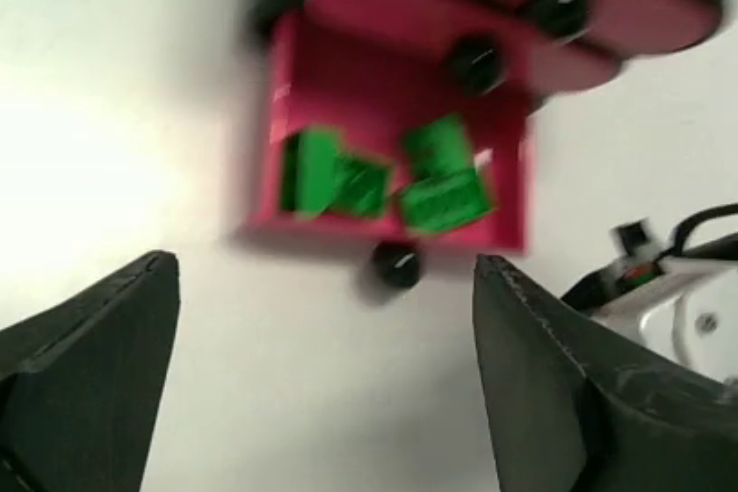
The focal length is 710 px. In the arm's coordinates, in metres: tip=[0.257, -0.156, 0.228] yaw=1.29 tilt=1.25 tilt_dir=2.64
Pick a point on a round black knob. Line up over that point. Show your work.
Round black knob: pixel (395, 263)
Where the gripper would land: (85, 342)
Gap right in the image ≈ 0.148 m
Gap up in the image ≈ 0.047 m
Image right, in the arm's axes = (cos(yaw), sin(yaw)) = (cos(1.29), sin(1.29)) = (0.277, 0.961)
Image up, in the arm's axes = (-sin(yaw), cos(yaw)) = (-0.961, 0.277)
Move = gap right · image right + gap up · image up = 0.148 · (0.277, 0.961) + 0.047 · (-0.961, 0.277) = (-0.004, 0.155) m
New position = tip + move = (0.257, -0.156) + (-0.004, 0.155) = (0.253, -0.001) m
Distance to move = √((-0.004)² + 0.155²) = 0.155 m
Lined up before the move (within 0.02 m)? 0.155 ≥ 0.02, so no
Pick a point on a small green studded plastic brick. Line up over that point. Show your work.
Small green studded plastic brick: pixel (440, 151)
Where the gripper would land: (85, 342)
Gap right in the image ≈ 0.173 m
Gap up in the image ≈ 0.112 m
Image right, in the arm's axes = (cos(yaw), sin(yaw)) = (cos(1.29), sin(1.29)) = (0.277, 0.961)
Image up, in the arm's axes = (-sin(yaw), cos(yaw)) = (-0.961, 0.277)
Move = gap right · image right + gap up · image up = 0.173 · (0.277, 0.961) + 0.112 · (-0.961, 0.277) = (-0.060, 0.197) m
New position = tip + move = (0.257, -0.156) + (-0.060, 0.197) = (0.197, 0.041) m
Distance to move = √((-0.060)² + 0.197²) = 0.206 m
Lined up before the move (within 0.02 m)? 0.206 ≥ 0.02, so no
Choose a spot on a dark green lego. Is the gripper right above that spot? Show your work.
Dark green lego: pixel (440, 205)
Where the gripper would land: (85, 342)
Gap right in the image ≈ 0.181 m
Gap up in the image ≈ 0.084 m
Image right, in the arm's axes = (cos(yaw), sin(yaw)) = (cos(1.29), sin(1.29)) = (0.277, 0.961)
Image up, in the arm's axes = (-sin(yaw), cos(yaw)) = (-0.961, 0.277)
Move = gap right · image right + gap up · image up = 0.181 · (0.277, 0.961) + 0.084 · (-0.961, 0.277) = (-0.031, 0.197) m
New position = tip + move = (0.257, -0.156) + (-0.031, 0.197) = (0.226, 0.041) m
Distance to move = √((-0.031)² + 0.197²) = 0.199 m
Lined up (within 0.02 m)? 0.199 ≥ 0.02, so no
